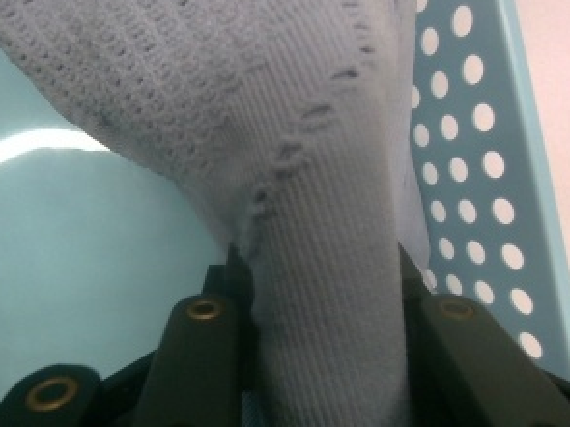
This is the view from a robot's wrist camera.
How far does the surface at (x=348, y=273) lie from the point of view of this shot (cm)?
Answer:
7.0
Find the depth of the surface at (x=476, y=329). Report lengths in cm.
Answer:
7.0
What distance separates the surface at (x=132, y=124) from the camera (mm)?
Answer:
83
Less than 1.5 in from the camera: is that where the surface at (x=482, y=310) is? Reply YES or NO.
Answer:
NO
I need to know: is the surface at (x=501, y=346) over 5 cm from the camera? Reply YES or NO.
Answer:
YES
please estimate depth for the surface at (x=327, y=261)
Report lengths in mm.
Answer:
70
